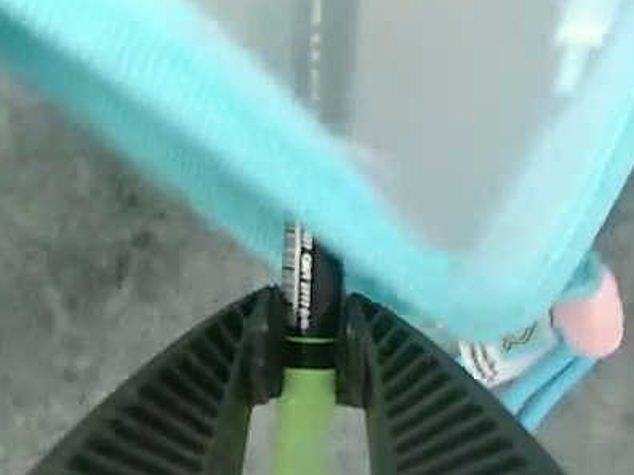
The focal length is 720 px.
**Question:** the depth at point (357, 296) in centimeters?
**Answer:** 13.1cm.

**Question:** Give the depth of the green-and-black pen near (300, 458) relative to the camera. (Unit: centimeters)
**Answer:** 13.1cm.

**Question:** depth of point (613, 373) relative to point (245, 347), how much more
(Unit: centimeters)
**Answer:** 10.4cm.

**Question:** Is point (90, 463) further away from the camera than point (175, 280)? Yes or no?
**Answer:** No.

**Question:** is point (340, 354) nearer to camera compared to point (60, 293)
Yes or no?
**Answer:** Yes.

